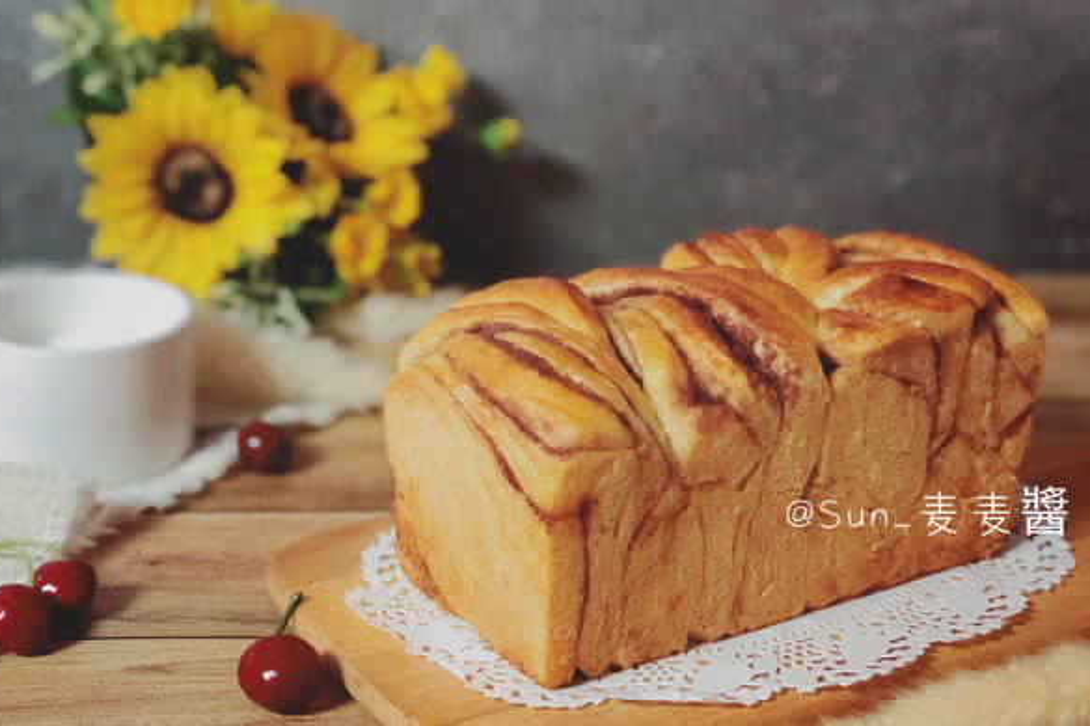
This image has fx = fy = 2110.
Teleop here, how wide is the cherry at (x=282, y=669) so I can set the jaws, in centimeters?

Close to 2.4 centimeters.

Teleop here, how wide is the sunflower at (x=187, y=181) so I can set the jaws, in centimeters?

Close to 9.3 centimeters.

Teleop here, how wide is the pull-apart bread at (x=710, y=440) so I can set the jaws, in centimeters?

Close to 11.3 centimeters.

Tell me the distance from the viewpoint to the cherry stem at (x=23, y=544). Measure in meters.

The depth is 0.683 meters.

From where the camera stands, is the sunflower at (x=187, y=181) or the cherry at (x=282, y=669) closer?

That's the cherry.

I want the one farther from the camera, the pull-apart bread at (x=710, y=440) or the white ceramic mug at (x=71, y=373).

The white ceramic mug is the more distant one.

